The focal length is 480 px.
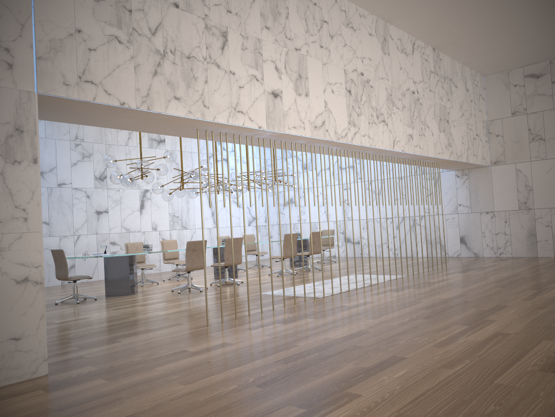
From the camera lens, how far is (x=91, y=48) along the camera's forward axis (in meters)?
4.73

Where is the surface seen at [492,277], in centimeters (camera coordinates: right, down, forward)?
(404, 129, 904)

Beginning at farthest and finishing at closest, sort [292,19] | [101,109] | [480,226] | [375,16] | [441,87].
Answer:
[480,226]
[441,87]
[375,16]
[292,19]
[101,109]

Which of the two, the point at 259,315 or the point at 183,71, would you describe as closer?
the point at 183,71

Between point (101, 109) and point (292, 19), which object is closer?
point (101, 109)

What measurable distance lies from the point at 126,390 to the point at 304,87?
16.6ft

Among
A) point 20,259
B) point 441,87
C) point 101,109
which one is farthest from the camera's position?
point 441,87

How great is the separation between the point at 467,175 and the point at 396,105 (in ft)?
17.7

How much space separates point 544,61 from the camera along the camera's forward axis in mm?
12321

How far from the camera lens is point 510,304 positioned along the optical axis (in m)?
6.24

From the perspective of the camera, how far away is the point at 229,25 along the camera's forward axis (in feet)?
20.2

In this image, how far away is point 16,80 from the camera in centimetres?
419

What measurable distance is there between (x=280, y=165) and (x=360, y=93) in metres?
10.1

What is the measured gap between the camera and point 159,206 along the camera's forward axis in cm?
1459

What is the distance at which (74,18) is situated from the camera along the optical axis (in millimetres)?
4621

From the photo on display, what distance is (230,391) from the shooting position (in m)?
3.50

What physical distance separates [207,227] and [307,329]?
10.9 meters

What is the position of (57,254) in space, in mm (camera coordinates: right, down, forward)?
(-4003, 844, 8755)

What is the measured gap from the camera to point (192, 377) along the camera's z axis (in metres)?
3.89

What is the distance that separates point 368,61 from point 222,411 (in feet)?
23.4

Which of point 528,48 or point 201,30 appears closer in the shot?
point 201,30

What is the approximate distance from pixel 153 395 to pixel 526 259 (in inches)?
435

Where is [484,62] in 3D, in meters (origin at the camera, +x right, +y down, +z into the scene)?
(5.23, -3.67, 12.13)
